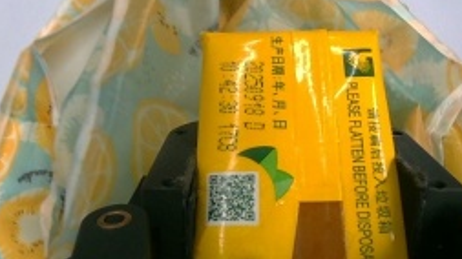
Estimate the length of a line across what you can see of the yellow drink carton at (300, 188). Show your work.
True span ≈ 4.1 cm
Edge pixels: (198, 188), (397, 188)
Span in pixels = 397 − 198 = 199 px
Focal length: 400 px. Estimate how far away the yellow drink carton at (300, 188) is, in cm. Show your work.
Depth = focal length × true span ÷ span in pixels = 400 × 4.1 ÷ 199 = 8.2 cm
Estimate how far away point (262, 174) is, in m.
0.083
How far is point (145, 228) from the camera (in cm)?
6.8
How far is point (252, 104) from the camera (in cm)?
8.9
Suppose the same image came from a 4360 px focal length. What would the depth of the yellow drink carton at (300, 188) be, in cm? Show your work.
Depth = focal length × true span ÷ span in pixels = 4360 × 4.1 ÷ 199 = 89.8 cm
